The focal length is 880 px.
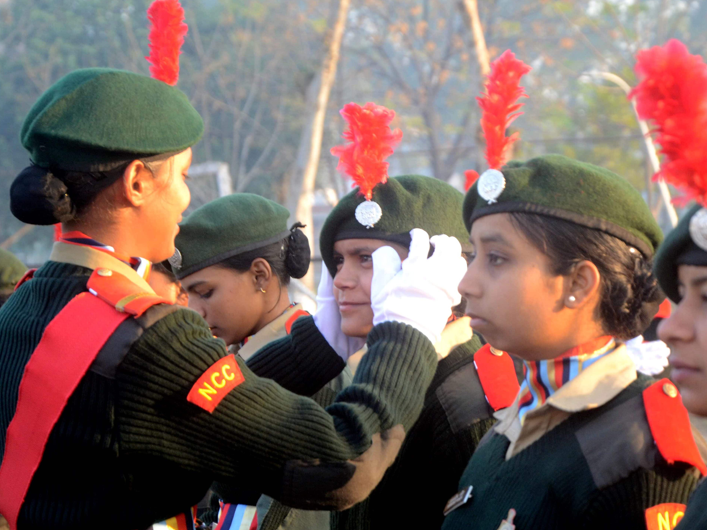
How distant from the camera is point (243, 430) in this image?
192cm

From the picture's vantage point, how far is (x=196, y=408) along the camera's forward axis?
1890 mm

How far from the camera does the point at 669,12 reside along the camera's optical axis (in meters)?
29.8

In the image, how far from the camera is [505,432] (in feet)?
7.10

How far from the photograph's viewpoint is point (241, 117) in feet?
56.2

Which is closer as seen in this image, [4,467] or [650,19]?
[4,467]

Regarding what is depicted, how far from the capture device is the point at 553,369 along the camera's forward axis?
2.10m

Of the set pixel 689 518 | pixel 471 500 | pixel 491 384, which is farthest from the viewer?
pixel 491 384

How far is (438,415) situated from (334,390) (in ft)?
2.35

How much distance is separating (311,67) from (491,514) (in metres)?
12.7

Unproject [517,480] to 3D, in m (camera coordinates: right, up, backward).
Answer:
(0.38, -0.49, -2.01)

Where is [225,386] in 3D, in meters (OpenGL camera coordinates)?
(-0.27, -0.26, -1.90)

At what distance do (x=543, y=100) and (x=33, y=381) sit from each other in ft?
67.0

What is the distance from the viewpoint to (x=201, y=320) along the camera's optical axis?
2000 mm

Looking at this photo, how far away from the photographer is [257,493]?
304 centimetres

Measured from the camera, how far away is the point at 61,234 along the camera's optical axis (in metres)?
2.16

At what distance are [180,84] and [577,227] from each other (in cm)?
1645

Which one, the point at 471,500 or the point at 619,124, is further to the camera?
the point at 619,124

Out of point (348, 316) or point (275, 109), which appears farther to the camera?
point (275, 109)

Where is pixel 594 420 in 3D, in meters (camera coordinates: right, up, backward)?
(0.55, -0.35, -1.99)

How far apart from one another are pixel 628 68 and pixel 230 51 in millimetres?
8152

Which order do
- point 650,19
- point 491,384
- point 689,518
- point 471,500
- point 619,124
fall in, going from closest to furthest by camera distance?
point 689,518 < point 471,500 < point 491,384 < point 619,124 < point 650,19

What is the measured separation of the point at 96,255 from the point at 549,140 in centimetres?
906
